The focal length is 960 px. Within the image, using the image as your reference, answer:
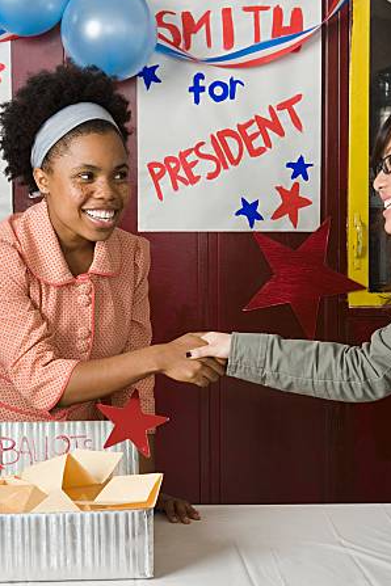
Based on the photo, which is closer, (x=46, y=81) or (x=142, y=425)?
(x=142, y=425)

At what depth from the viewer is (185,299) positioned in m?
3.52

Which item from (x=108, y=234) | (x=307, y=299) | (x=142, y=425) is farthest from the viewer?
(x=307, y=299)

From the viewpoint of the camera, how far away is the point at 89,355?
224cm

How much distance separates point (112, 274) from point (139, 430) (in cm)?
51

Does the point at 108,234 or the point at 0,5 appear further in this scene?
the point at 0,5

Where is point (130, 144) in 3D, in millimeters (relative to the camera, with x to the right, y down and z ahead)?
(-233, -533, 3437)

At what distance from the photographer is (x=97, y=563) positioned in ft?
5.30

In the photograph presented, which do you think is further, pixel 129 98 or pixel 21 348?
pixel 129 98

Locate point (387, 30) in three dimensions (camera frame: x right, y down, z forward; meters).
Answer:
(0.69, -0.94, 3.43)

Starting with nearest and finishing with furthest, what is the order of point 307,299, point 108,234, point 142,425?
point 142,425, point 108,234, point 307,299

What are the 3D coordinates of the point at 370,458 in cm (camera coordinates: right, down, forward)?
(65, 61, 357)

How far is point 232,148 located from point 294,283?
66 centimetres

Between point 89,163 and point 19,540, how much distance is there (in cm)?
97

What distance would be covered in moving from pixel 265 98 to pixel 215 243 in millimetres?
546

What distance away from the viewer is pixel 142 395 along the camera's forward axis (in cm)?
227

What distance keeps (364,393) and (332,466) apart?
4.67 ft

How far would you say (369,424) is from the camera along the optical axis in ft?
11.7

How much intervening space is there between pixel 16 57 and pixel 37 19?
28cm

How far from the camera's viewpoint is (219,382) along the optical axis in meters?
3.54

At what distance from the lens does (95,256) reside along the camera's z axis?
7.48 ft

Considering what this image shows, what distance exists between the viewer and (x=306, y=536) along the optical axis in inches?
73.7

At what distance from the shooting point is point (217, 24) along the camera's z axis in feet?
11.1
